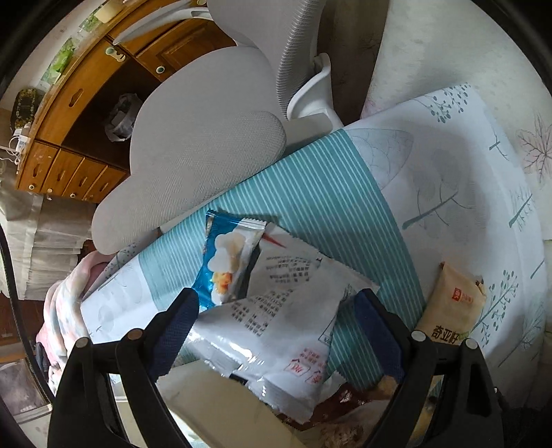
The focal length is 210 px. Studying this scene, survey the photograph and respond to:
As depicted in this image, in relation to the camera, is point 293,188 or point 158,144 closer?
point 293,188

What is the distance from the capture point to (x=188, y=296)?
10.0cm

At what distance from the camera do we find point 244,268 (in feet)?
0.476

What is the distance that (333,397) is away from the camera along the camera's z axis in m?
0.129

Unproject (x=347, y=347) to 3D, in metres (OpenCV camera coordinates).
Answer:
(0.057, 0.090, 0.144)

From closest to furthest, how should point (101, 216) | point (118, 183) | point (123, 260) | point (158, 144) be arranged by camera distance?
point (101, 216), point (123, 260), point (158, 144), point (118, 183)

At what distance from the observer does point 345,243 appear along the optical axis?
148 millimetres

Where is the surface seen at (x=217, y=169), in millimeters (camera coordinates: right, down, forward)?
(-46, -52, 160)

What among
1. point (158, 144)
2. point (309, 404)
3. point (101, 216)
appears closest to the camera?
point (309, 404)

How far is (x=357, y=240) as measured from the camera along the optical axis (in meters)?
0.146

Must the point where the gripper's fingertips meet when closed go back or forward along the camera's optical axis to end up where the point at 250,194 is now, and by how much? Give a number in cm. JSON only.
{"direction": "forward", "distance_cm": 3.2}

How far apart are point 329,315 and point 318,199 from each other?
3.41 inches

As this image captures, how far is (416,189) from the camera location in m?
0.137

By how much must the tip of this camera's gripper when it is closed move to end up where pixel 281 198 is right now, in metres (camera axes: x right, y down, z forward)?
(0.005, -0.061, 0.028)

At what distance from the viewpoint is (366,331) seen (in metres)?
0.090

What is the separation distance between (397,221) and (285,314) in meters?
0.108

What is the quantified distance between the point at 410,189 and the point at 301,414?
0.171 m

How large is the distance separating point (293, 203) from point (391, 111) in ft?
0.400

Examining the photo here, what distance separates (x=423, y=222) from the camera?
13.5cm

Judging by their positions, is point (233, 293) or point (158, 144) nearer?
point (233, 293)

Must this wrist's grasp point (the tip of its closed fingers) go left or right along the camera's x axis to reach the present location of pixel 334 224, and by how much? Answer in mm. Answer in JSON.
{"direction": "right", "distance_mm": 43}

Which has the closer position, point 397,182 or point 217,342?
point 217,342

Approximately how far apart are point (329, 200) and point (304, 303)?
0.082m

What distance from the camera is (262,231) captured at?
151 mm

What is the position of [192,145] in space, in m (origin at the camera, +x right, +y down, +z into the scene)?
(-0.071, -0.076, 0.162)

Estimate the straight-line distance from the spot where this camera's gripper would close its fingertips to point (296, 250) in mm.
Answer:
30

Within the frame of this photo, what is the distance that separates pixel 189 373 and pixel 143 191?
0.528 feet
